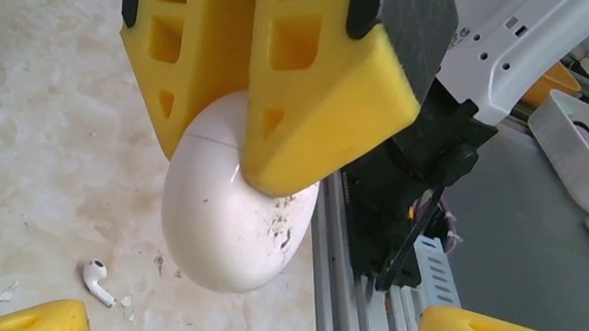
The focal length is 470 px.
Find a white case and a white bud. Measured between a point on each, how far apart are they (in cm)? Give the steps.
White case: at (235, 225), depth ≈ 9.6 cm
White bud: at (96, 281), depth ≈ 30.3 cm
Gap in the image plane ≈ 11.9 cm
Depth gap = 30.3 − 9.6 = 20.7 cm
Distance = √(gap in the image plane² + depth gap²) = √(11.9² + 20.7²) = 23.9 cm
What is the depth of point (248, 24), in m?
0.111
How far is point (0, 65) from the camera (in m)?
0.400
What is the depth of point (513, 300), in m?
0.480
